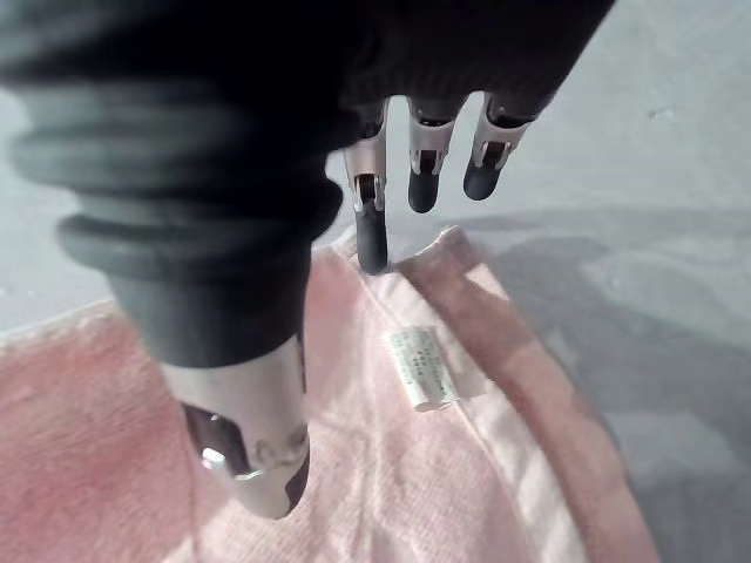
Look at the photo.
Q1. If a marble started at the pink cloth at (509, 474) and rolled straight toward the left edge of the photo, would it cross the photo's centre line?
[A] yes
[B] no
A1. A

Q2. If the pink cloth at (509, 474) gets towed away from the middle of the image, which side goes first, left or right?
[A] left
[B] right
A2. B

